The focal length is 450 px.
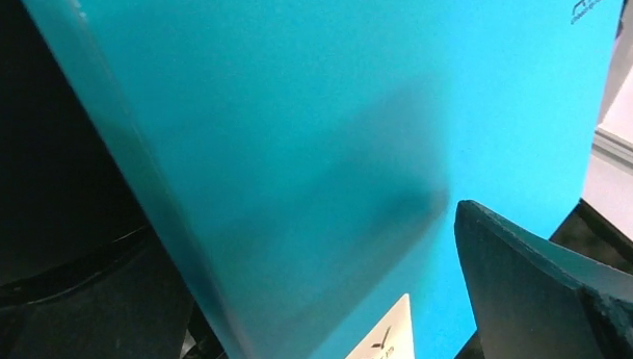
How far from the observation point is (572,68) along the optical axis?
7.70 inches

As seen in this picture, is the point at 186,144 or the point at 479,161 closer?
the point at 186,144

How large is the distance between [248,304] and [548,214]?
0.670 feet

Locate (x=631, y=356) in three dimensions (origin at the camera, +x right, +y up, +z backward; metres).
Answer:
(0.043, -0.024, -0.060)

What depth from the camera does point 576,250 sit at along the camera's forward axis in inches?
15.42

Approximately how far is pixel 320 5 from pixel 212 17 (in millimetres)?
25

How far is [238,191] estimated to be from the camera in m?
0.095

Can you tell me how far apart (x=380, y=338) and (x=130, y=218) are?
0.096 m

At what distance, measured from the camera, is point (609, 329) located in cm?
6.5

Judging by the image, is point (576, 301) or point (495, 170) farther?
point (495, 170)

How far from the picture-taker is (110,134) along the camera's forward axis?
80 mm

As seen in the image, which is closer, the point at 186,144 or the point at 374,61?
the point at 186,144

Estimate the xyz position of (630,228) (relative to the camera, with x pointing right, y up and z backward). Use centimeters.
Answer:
(40.5, -6.3, -56.4)

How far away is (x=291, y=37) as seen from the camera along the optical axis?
89 millimetres

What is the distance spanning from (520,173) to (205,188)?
0.157m

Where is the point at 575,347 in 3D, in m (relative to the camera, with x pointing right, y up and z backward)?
(0.043, -0.028, -0.074)

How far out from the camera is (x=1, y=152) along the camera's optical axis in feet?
0.311

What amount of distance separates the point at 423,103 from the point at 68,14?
92mm

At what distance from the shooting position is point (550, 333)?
8.2 cm

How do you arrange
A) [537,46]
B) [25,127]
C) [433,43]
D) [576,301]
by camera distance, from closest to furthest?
[576,301]
[25,127]
[433,43]
[537,46]

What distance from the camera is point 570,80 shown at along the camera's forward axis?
7.87 inches

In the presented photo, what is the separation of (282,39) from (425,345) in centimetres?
16.0

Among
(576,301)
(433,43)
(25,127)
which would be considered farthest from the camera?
(433,43)
